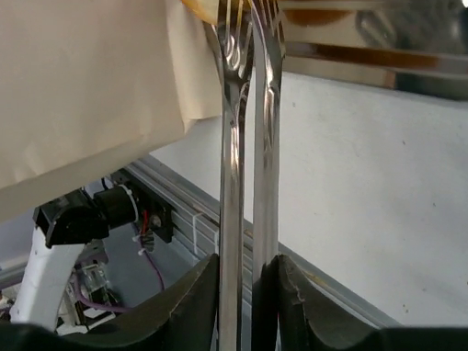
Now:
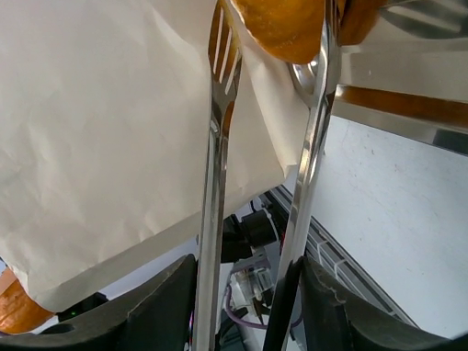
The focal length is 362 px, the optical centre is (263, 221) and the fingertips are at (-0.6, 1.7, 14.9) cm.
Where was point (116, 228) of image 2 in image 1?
out of view
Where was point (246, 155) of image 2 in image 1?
[153, 100]
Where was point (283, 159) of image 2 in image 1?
[187, 112]
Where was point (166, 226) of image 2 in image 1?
[54, 167]
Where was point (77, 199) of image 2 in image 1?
out of view
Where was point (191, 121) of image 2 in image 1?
[102, 44]
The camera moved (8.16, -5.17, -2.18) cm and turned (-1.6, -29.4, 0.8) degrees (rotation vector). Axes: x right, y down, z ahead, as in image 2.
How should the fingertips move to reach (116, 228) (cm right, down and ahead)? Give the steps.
Same point in image 1: out of view, so can't triangulate
Estimated depth ≈ 31.2 cm
Right of the camera = (x - centre x) * depth / focal length = (116 - 263) * 31.2 / 362 = -12.7 cm
Down from the camera = (y - centre y) * depth / focal length = (228 - 221) * 31.2 / 362 = 0.6 cm
Offset = (right, down, depth) - fingertips = (-12.7, 0.6, 31.2) - (-0.6, 1.7, 14.9) = (-12.1, -1.1, 16.3) cm
Would the fingertips close on that exact spot? no
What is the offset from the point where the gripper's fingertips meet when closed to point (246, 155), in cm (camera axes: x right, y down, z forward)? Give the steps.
Same point in image 1: (153, 100)
Lens distortion: small
Without the rotation = (153, 100) rotated by (1.6, 29.4, -0.8) degrees = (341, 91)
Shift in x = 341 - 246 = 95 px
Pixels from centre = 341 - 263 = 78 px
Depth = (focal length * move right - pixels from centre * move ahead) / shift = (362 * 8.16 - 78 * (-2.18)) / 95 = (2953.92 - (-170.04)) / 95 = 3123.96 / 95 = 32.9 cm
Right of the camera = (x - centre x) * depth / focal length = (246 - 263) * 32.9 / 362 = -1.5 cm
Down from the camera = (y - centre y) * depth / focal length = (155 - 221) * 32.9 / 362 = -6.0 cm
Offset = (right, down, depth) - fingertips = (-1.5, -6.0, 32.9) - (-0.6, 1.7, 14.9) = (-0.9, -7.7, 18.0) cm
Would the fingertips close on that exact spot? no
